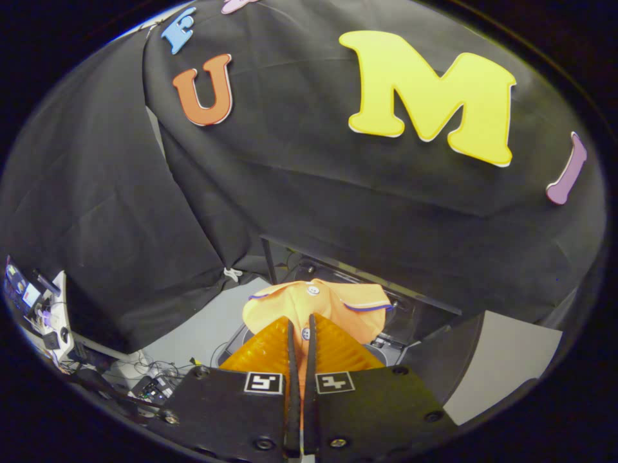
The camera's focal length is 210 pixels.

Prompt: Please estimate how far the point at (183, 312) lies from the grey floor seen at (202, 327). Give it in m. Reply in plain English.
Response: That's roughly 0.190m.

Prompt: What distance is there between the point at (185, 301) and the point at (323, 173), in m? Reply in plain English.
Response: About 1.245m.

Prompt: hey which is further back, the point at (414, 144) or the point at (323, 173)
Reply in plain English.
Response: The point at (323, 173) is further.

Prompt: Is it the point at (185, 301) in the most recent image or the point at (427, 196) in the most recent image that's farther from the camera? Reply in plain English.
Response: The more distant is the point at (185, 301) in the most recent image.

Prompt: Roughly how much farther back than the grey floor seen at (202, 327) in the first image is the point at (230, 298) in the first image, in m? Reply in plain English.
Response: The point at (230, 298) in the first image sits 0.191m further back.

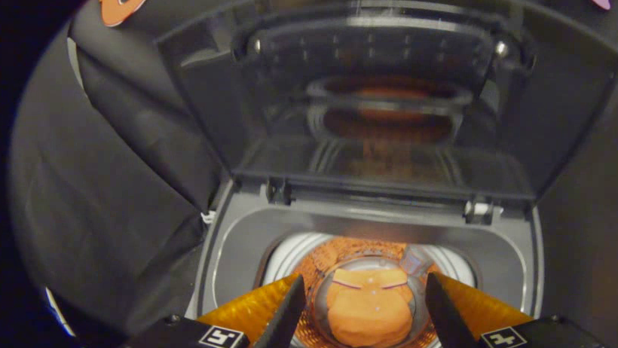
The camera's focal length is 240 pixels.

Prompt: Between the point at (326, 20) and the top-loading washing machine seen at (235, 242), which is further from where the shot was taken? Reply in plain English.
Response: The top-loading washing machine seen at (235, 242) is deeper.

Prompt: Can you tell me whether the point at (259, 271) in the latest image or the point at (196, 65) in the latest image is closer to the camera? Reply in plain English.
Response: The point at (196, 65) in the latest image, I think.

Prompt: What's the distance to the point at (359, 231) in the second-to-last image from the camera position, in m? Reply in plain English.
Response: Its depth is about 0.677m.

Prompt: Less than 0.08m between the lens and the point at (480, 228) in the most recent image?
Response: Nope

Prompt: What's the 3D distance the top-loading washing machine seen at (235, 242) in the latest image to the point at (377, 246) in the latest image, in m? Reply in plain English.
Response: About 0.171m apart.

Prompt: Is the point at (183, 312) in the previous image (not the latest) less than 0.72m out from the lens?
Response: Nope

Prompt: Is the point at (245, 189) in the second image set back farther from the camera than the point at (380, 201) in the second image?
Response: Yep

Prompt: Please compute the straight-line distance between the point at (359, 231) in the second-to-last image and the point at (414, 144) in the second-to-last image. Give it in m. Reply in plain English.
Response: 0.384m or so.

